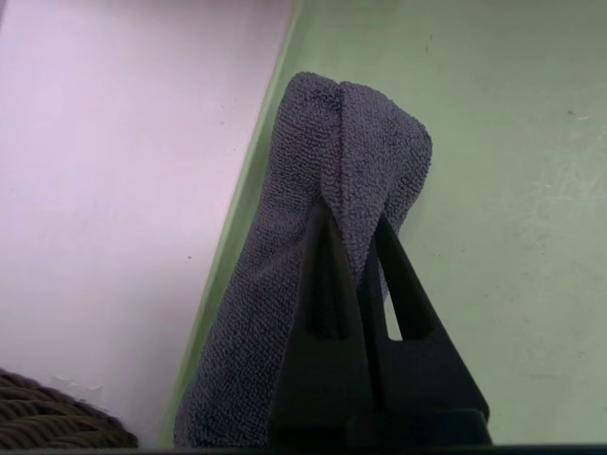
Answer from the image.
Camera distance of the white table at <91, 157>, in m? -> 0.215
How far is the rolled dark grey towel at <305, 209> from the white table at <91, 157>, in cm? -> 14.1
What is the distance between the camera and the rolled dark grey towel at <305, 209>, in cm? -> 13.2
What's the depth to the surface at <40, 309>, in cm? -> 22.2
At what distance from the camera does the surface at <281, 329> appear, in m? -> 0.125
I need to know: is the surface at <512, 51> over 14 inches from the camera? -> no
